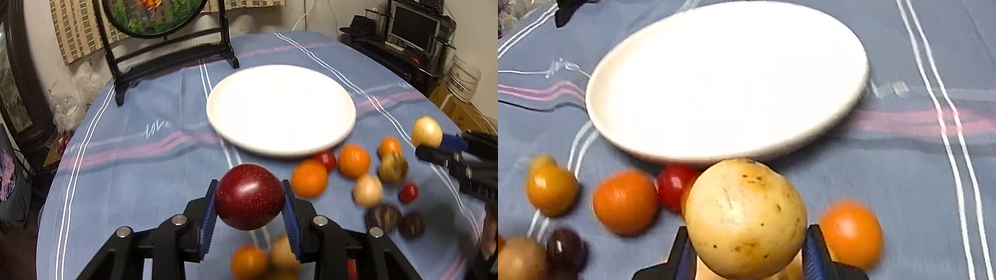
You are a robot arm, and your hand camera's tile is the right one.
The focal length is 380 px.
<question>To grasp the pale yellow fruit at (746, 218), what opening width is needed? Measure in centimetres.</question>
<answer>It's about 3.7 centimeters across.</answer>
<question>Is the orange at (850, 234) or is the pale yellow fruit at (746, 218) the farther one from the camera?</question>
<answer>The orange sits farther back.</answer>
